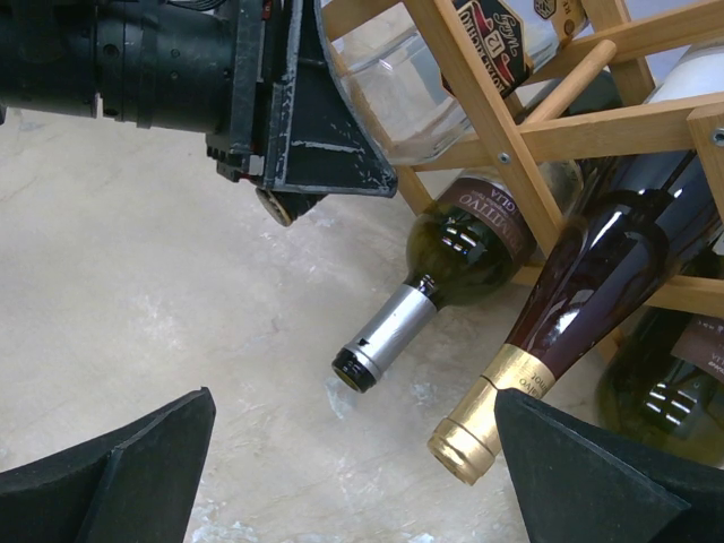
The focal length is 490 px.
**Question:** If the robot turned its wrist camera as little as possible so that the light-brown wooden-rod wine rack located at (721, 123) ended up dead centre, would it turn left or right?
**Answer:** right

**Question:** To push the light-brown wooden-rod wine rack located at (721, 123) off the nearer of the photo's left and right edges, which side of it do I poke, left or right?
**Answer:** left

